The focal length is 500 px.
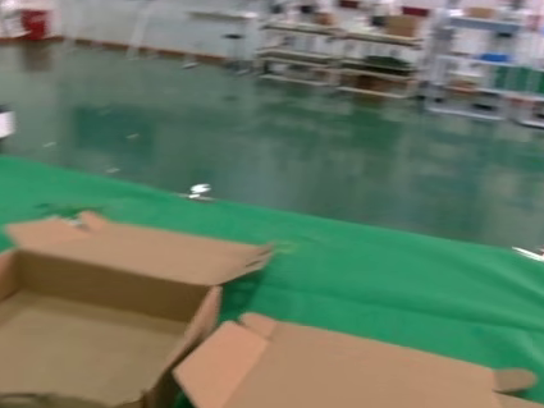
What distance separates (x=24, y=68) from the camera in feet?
19.618

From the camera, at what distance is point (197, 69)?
6962 millimetres

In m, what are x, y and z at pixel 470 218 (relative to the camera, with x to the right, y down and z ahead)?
(1.362, 0.097, 3.393)

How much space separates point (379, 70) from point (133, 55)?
3.437 meters

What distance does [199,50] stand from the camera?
6815 millimetres

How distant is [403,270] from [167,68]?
6.592 metres

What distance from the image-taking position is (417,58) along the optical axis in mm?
6111

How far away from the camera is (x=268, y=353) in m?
0.484

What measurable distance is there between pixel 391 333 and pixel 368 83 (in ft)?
20.164

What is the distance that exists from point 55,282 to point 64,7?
7316 mm

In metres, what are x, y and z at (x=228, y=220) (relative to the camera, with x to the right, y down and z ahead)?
(-0.073, 0.029, 0.851)

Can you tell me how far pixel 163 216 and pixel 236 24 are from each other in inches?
245.60

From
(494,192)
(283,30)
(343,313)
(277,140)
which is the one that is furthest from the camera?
(283,30)

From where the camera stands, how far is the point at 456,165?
175.07 inches

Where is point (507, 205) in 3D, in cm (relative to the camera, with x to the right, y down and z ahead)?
(175.4, 1.0, 366.7)

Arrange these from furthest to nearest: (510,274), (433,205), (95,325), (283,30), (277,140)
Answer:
(283,30), (277,140), (433,205), (510,274), (95,325)

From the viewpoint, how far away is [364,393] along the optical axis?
42.8cm

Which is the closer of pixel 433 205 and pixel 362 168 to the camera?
pixel 433 205

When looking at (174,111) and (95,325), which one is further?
(174,111)

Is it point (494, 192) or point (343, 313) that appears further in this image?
point (494, 192)

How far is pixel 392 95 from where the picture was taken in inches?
256.40

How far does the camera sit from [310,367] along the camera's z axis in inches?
18.24

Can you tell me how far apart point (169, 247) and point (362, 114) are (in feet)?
17.419
